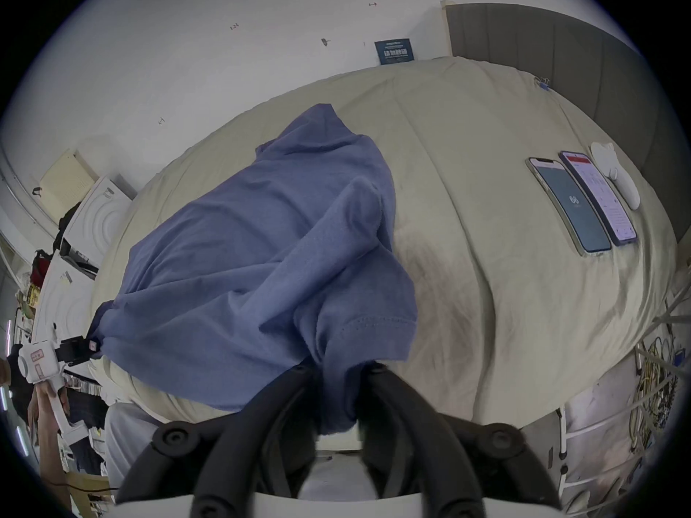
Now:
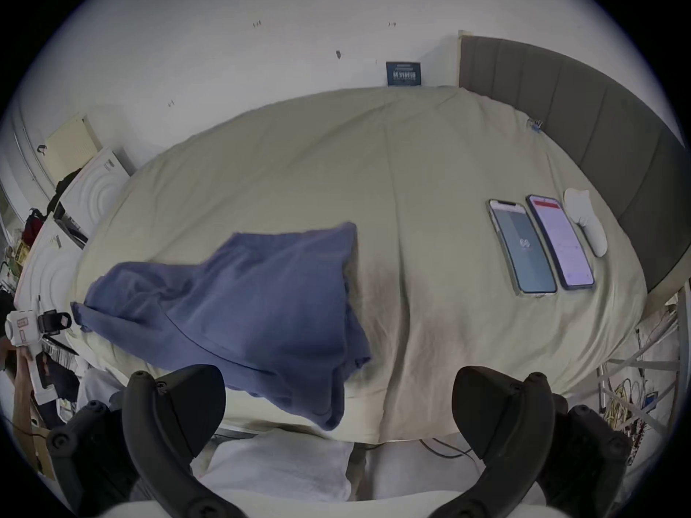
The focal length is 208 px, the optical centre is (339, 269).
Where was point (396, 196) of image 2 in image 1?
[435, 162]
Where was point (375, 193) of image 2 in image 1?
[411, 161]
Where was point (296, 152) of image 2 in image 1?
hidden
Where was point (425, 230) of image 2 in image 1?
[478, 194]
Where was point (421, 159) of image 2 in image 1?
[447, 124]
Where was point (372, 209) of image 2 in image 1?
[413, 178]
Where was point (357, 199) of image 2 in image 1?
[393, 170]
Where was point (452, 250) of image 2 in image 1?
[512, 213]
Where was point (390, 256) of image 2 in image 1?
[450, 227]
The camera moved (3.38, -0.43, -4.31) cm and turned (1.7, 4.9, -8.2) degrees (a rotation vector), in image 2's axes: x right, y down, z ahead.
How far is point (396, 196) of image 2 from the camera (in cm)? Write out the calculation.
Same point in image 1: (435, 162)
Lens distortion: too large to triangulate
Estimated depth ~ 26.3 cm
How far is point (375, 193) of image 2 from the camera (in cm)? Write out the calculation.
Same point in image 1: (411, 161)
Lens distortion: too large to triangulate
Estimated depth ~ 27.0 cm
